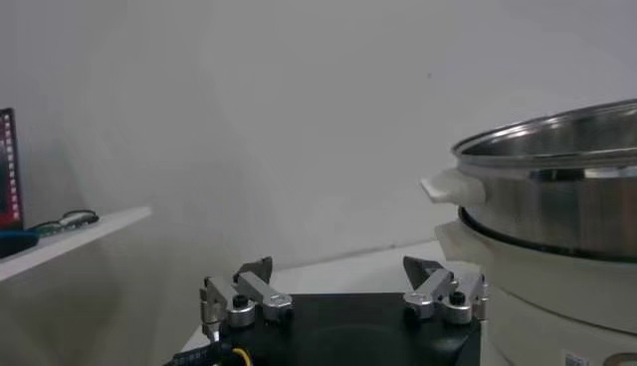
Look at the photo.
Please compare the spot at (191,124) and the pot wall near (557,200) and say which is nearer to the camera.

The pot wall near (557,200)

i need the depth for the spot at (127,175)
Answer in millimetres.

730 mm

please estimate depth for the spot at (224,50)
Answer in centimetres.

65 cm

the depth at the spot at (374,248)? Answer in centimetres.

69 cm

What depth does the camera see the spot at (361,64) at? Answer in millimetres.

626 mm

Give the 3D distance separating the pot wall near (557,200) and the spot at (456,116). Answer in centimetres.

43 cm

